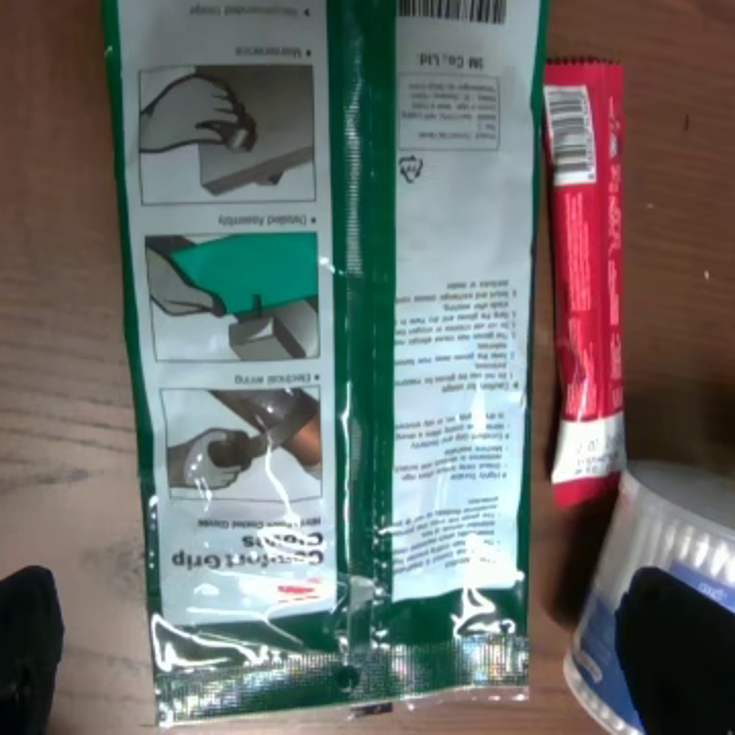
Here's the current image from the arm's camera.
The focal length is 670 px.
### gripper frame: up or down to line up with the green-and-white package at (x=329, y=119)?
up

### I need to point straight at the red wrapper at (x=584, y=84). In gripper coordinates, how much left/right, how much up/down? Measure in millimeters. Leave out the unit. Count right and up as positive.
83, 60

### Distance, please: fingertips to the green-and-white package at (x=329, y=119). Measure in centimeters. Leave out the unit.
14.5

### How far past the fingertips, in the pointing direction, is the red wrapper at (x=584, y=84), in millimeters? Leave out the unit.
170

